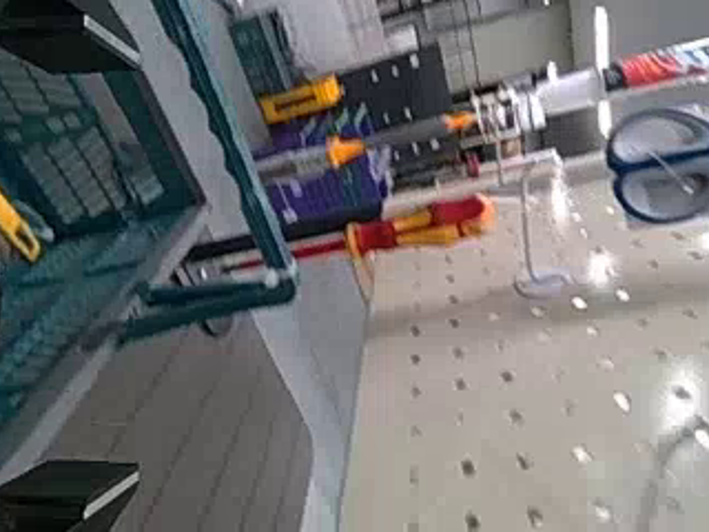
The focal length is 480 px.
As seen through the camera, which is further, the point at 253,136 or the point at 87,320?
the point at 253,136

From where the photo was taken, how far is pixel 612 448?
227 millimetres

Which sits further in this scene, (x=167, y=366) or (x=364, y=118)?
(x=364, y=118)

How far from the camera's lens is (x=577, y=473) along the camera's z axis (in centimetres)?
22.4

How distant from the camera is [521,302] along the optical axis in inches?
13.31

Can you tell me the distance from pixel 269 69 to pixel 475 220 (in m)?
2.82

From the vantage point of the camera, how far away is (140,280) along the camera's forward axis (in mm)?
325

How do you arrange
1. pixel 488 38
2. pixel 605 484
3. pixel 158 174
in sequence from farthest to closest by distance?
1. pixel 488 38
2. pixel 158 174
3. pixel 605 484

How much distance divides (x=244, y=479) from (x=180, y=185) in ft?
1.38

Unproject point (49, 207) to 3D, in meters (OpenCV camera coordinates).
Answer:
(-0.265, -0.051, 0.434)

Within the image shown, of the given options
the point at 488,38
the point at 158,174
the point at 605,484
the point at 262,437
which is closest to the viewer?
the point at 605,484

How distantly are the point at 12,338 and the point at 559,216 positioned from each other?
1.378 ft

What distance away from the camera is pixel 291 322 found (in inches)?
87.94

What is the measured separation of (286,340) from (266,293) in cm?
189.0

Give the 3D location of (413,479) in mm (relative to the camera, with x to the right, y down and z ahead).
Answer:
(31, 113, 249)

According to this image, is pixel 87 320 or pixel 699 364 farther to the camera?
pixel 87 320

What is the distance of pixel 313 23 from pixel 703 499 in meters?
3.82

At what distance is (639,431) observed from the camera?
9.08 inches

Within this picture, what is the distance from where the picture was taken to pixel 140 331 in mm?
281

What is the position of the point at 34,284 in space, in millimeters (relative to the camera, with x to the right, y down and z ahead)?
(-241, 14, 375)

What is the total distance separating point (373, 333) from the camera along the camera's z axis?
14.18 inches

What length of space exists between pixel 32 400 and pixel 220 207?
85.37 inches

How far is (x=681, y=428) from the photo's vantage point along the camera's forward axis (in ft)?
0.74
